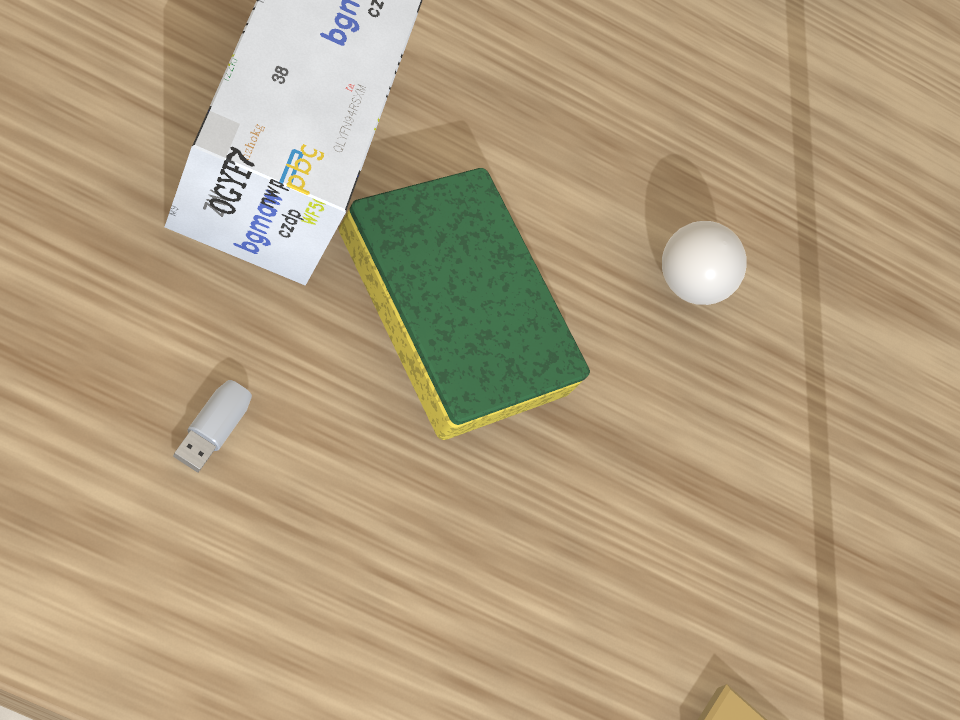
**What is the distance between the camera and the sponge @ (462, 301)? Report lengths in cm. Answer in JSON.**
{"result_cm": 61.9}

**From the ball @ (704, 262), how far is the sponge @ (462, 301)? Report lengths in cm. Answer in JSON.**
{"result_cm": 12.1}

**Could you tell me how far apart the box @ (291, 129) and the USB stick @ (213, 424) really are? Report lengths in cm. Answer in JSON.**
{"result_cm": 12.2}

